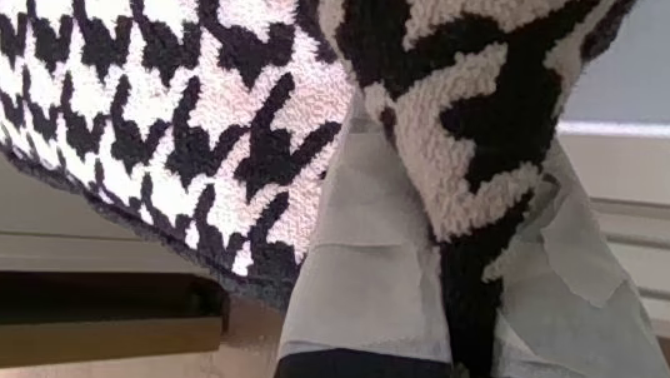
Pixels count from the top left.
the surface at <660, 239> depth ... 60.5 centimeters.
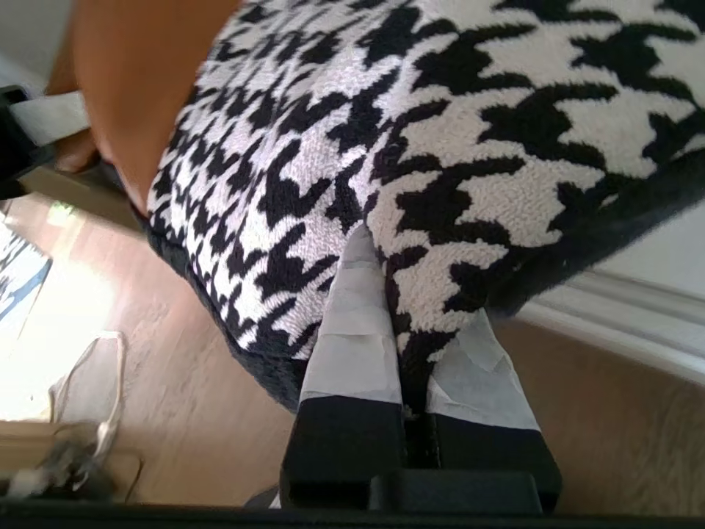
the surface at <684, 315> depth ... 58.9 centimeters.
